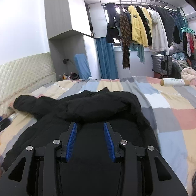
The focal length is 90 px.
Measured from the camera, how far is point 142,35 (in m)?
0.96

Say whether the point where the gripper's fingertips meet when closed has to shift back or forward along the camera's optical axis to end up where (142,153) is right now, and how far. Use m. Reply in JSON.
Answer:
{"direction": "back", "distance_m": 0.062}

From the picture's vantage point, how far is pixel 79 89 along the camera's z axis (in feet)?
2.72

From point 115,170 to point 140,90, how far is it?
0.57m

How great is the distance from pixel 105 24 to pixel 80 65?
1.40m

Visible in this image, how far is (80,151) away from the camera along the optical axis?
0.24m

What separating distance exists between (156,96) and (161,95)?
0.145 feet

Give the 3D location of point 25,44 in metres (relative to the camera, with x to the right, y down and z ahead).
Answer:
(-0.930, -0.729, 0.794)

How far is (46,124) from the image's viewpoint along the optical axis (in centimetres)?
37.5

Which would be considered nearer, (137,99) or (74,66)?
(137,99)

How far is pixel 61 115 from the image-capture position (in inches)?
15.90

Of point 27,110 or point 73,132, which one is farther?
point 27,110

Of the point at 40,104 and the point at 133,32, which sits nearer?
the point at 40,104

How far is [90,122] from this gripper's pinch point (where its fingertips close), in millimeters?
248

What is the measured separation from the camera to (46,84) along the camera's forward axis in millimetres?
930

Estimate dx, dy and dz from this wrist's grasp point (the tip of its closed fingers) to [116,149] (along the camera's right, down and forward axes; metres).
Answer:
(0.029, 0.005, -0.056)

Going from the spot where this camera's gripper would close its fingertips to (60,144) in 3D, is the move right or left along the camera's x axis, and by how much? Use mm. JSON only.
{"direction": "left", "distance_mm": 21}

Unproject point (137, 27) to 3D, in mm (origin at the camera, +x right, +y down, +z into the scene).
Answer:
(580, -971, 927)

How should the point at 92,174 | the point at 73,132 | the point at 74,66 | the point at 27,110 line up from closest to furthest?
the point at 73,132
the point at 92,174
the point at 27,110
the point at 74,66

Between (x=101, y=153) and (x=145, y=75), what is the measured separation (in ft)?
7.84

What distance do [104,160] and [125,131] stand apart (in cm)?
13.6

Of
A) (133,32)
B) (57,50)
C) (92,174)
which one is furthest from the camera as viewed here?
(57,50)

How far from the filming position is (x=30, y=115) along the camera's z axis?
505mm

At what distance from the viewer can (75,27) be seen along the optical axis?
1015mm

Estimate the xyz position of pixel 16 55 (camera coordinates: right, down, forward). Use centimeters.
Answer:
(-95.8, -52.8, 69.7)

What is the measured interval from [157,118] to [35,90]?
103.4 cm

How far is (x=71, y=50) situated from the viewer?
1453 millimetres
